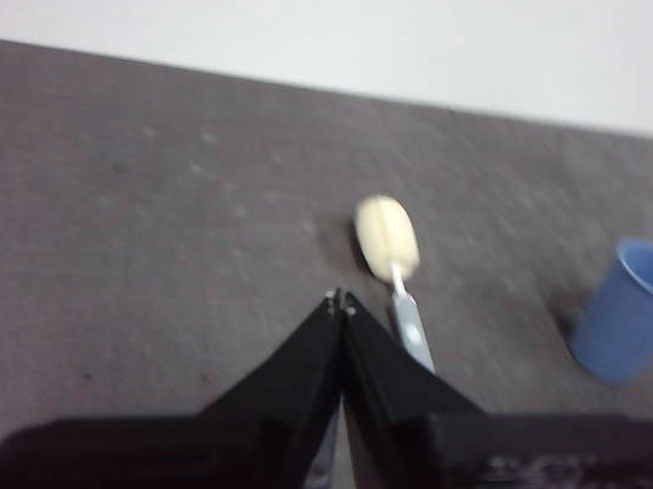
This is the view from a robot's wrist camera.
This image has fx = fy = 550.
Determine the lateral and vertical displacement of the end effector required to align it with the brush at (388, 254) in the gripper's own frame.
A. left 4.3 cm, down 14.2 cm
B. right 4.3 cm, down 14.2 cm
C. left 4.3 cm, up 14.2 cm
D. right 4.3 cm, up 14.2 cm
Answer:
B
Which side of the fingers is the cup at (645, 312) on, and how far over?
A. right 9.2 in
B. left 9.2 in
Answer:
A
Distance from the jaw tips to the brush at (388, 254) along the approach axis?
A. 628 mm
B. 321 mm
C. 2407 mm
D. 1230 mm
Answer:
B
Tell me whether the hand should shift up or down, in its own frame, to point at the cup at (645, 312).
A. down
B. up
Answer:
A
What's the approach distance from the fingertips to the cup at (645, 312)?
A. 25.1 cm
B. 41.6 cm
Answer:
A
